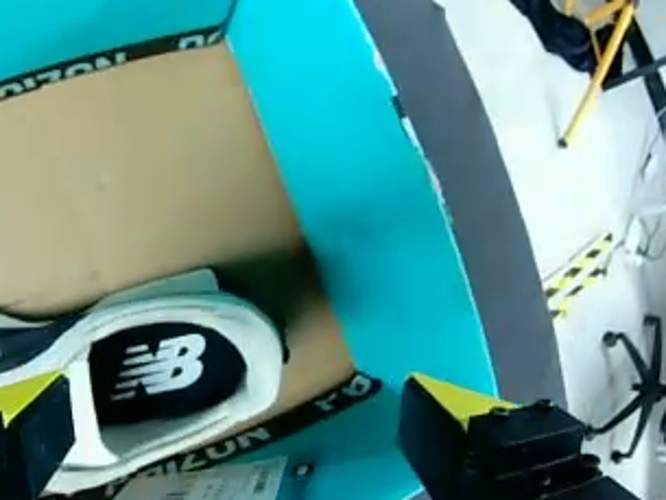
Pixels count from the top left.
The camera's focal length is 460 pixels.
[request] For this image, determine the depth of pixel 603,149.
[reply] 180.1 cm
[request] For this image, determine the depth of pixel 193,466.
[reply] 26.5 cm
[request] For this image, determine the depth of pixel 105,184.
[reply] 27.3 cm
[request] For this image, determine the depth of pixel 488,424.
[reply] 8.2 cm
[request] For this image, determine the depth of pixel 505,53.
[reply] 156.1 cm
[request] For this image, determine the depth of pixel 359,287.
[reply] 28.5 cm
